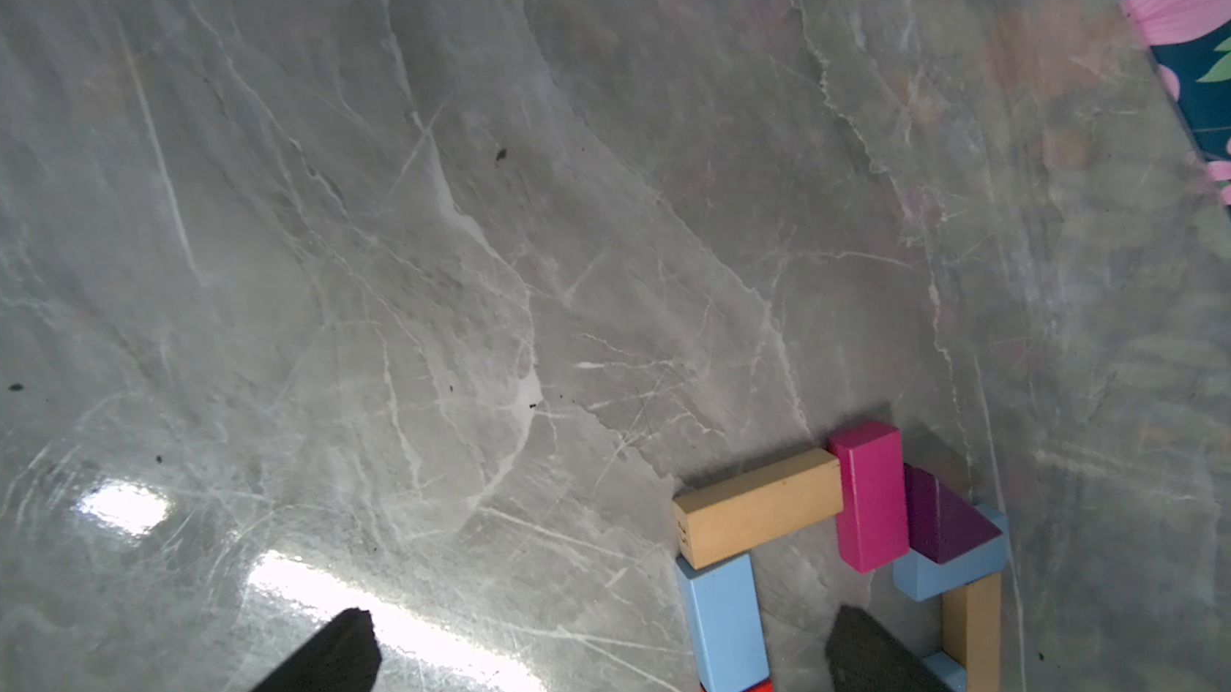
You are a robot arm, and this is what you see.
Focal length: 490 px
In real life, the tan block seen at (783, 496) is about 0.077 m long.
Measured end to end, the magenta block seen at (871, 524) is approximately 0.064 m.
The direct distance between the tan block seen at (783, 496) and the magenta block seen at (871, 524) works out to 0.052 m.
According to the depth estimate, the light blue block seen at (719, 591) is 0.206 m from the camera.
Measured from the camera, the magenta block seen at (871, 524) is 0.226 m away.
